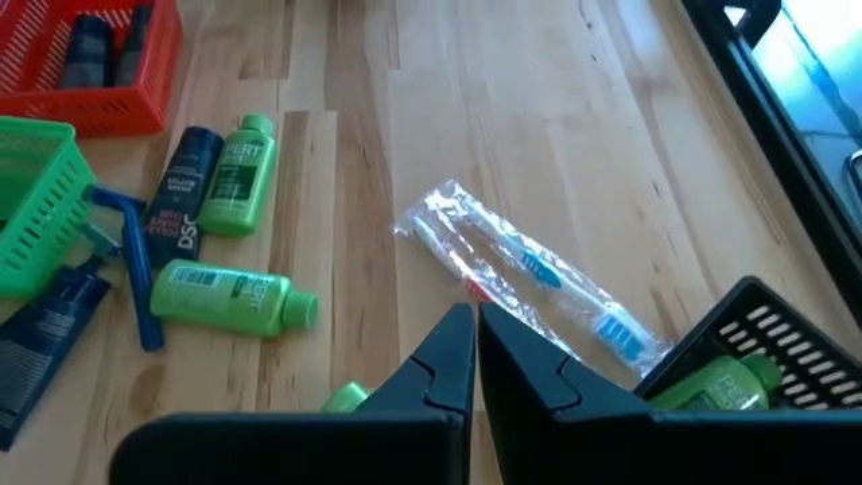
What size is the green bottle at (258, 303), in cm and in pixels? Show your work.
Real size ≈ 9.9 cm
Endpoints: (155, 285), (315, 314)
Apparent size = sqrt((315 - 155)^2 + (314 - 285)^2) = 163 px
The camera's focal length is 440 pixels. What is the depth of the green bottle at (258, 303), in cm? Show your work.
Depth = focal length * real size / apparent size = 440 * 9.9 / 163 = 26.7 cm
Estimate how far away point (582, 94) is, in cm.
39.2
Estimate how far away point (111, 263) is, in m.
0.29
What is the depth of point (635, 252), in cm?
31.9
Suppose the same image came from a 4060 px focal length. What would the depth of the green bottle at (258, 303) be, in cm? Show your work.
Depth = focal length * real size / apparent size = 4060 * 9.9 / 163 = 246.6 cm
